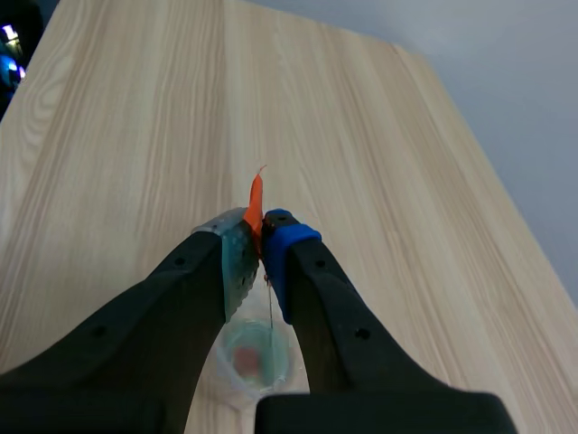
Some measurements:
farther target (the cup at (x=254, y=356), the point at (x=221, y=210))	The point at (x=221, y=210)
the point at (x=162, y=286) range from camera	7.8 centimetres
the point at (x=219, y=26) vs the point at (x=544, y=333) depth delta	14.1 centimetres
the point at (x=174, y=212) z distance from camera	31.3 centimetres
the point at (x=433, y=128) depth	53.5 centimetres
